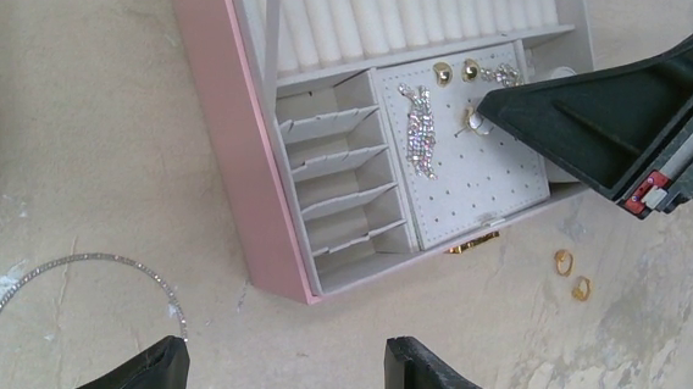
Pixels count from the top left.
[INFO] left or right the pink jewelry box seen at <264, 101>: Left
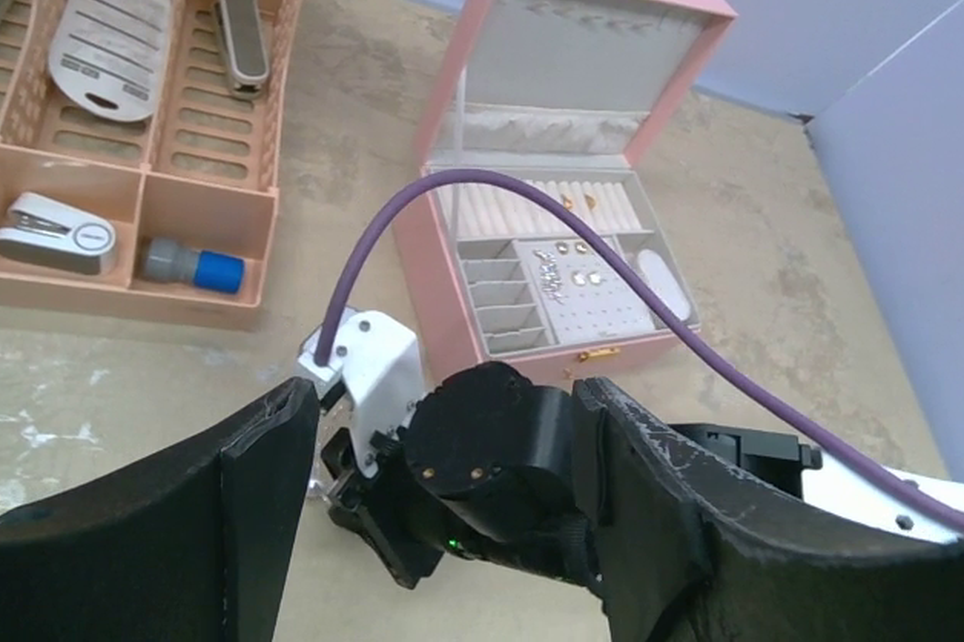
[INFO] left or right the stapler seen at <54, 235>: Left
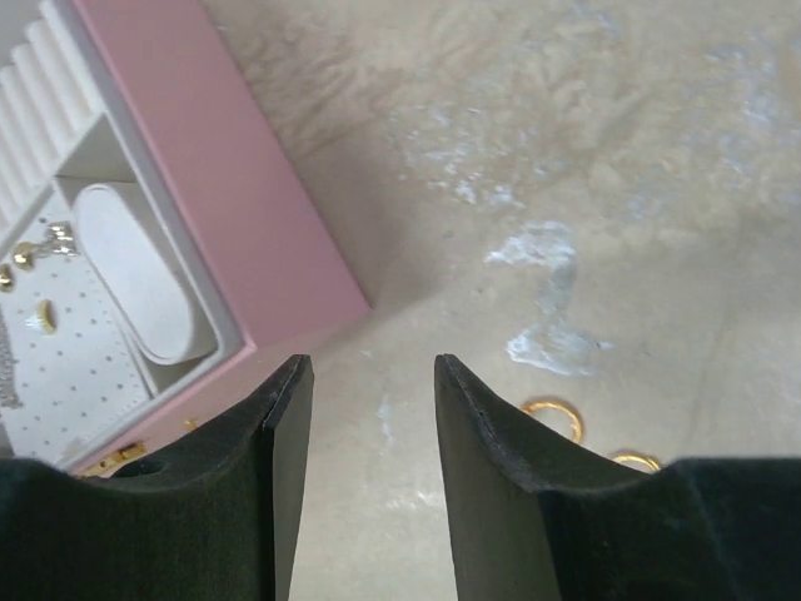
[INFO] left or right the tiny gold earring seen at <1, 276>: Left
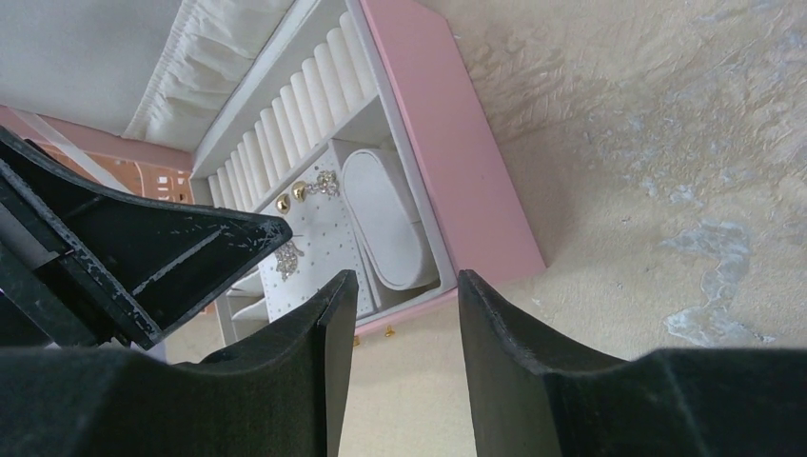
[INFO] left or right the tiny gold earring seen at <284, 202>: Left
